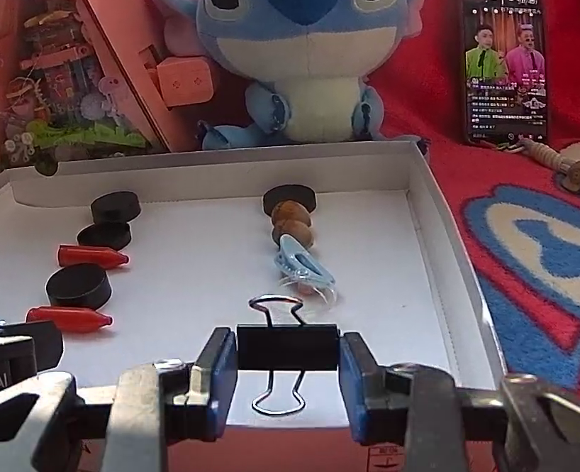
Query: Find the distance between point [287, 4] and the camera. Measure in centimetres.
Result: roughly 30.5 centimetres
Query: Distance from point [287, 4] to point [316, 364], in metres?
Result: roughly 0.239 metres
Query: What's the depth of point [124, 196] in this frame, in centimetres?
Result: roughly 34.3 centimetres
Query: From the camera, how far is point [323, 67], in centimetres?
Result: roughly 33.4 centimetres
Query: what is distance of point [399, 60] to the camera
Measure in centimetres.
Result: roughly 41.9 centimetres
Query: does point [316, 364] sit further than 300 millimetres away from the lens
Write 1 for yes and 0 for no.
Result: 0
